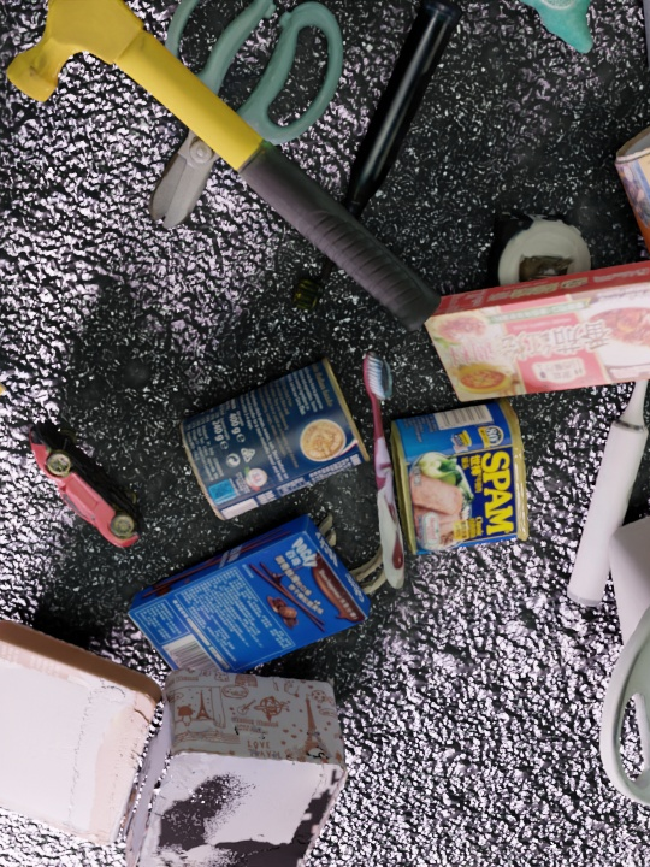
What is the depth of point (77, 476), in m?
0.748
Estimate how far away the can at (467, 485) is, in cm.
77.3
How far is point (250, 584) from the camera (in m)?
0.783
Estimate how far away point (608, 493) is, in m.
0.786
